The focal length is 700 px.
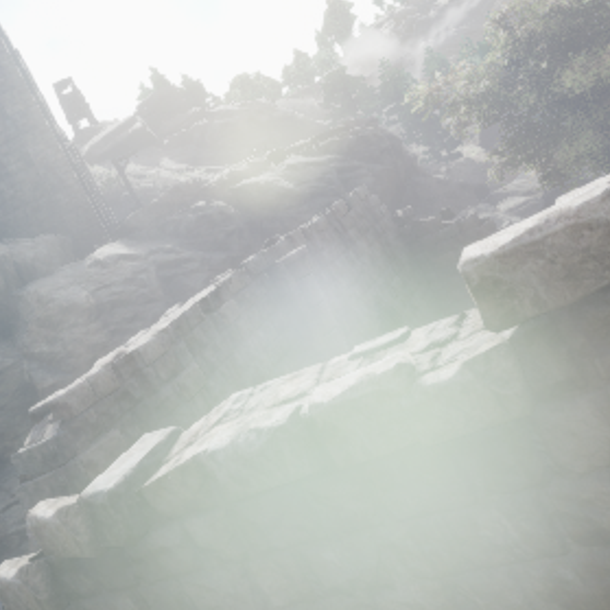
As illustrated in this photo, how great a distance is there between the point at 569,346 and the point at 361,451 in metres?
1.27

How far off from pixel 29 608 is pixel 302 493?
8.58ft

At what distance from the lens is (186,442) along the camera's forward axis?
5.01m

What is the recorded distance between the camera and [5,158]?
30.1 metres

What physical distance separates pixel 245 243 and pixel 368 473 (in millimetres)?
24881

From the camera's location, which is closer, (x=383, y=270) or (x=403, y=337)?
(x=403, y=337)

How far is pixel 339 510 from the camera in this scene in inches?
170

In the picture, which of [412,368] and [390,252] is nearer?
[412,368]

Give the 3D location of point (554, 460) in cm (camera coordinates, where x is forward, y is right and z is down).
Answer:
(374, 127, 77)

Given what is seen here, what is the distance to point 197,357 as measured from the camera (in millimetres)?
12108

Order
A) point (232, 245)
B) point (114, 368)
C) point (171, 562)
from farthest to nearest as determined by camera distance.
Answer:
point (232, 245) > point (114, 368) > point (171, 562)

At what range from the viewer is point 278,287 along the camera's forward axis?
15172 millimetres

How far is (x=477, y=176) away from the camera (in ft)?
142

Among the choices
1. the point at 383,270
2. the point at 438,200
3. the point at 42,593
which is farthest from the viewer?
the point at 438,200

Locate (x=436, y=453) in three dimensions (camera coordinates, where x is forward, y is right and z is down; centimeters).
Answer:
(396, 71, 79)

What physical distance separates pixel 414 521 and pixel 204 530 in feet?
4.72

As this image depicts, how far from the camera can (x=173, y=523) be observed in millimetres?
4855

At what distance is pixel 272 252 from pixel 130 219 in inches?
550

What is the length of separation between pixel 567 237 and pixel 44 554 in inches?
171

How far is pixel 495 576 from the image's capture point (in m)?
4.11

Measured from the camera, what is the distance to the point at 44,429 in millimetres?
9506

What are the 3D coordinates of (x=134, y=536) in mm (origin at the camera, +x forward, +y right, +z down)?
(4834, -1142, 1508)
